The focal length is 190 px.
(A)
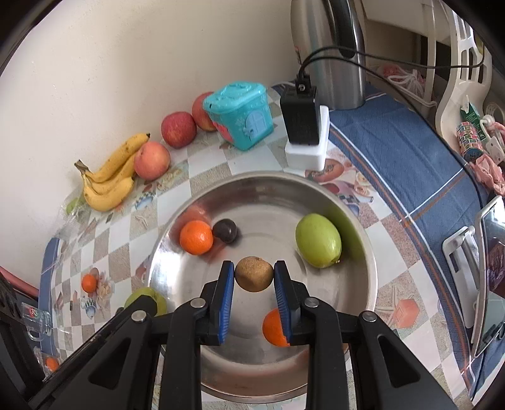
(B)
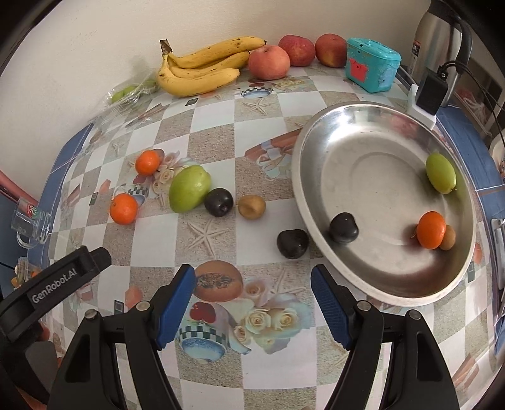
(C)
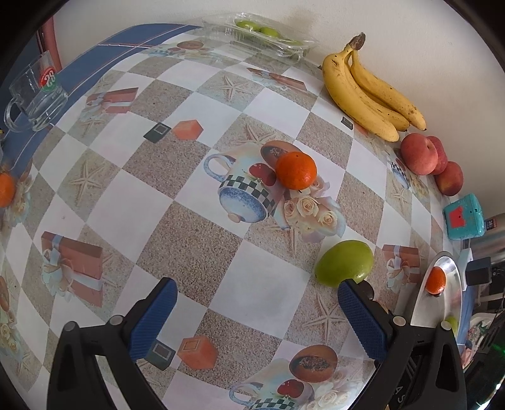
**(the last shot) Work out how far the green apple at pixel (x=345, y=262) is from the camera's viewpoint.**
13.8cm

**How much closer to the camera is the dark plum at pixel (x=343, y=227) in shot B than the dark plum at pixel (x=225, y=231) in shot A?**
6.2cm

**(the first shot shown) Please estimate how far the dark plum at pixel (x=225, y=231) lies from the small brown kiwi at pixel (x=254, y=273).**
10.3cm

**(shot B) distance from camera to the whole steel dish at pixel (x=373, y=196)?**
17.4cm

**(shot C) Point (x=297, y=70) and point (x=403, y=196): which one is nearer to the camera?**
Point (x=403, y=196)

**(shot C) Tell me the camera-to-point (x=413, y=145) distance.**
21.7cm

